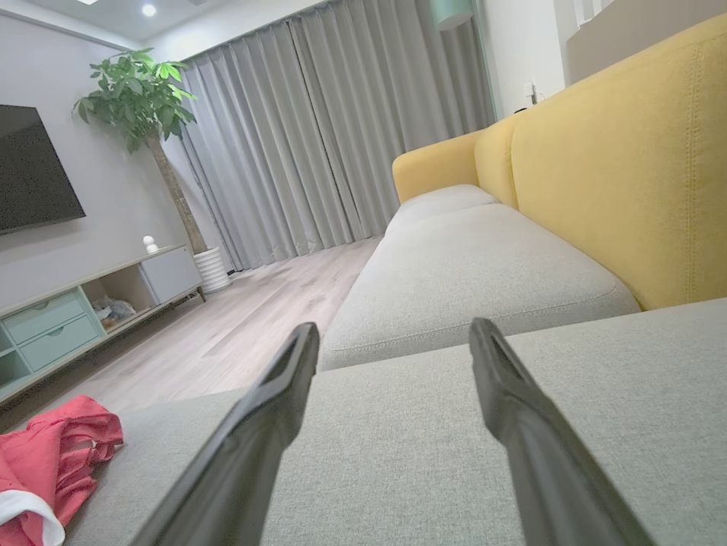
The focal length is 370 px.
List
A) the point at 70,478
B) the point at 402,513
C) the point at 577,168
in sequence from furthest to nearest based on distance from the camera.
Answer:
the point at 577,168 > the point at 70,478 > the point at 402,513

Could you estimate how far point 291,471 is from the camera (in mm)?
313

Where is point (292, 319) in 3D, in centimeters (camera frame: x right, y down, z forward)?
(-37.5, 25.1, 200.9)

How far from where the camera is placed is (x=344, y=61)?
345.8cm

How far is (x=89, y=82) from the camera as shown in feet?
10.03

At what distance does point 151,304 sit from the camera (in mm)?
2652

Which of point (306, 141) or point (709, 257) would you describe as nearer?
point (709, 257)

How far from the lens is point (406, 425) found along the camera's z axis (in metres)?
0.33

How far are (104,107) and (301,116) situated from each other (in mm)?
1540

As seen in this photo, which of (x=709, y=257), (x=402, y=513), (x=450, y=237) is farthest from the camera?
(x=450, y=237)

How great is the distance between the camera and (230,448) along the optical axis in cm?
6.7

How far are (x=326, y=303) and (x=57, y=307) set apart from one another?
1402mm

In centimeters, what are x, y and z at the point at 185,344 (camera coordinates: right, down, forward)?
(-100.1, 40.6, 214.7)

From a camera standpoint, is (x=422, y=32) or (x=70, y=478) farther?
(x=422, y=32)

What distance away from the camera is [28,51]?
103.79 inches

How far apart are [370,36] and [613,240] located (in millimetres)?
3377

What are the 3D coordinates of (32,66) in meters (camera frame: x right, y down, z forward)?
(-2.196, -1.372, 2.638)

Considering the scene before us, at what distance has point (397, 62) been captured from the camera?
3387mm

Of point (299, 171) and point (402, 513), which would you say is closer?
point (402, 513)

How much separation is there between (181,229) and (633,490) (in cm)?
387.4

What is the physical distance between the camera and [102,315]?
2415mm

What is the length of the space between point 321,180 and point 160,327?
195.4 centimetres

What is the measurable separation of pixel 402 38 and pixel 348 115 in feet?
2.54
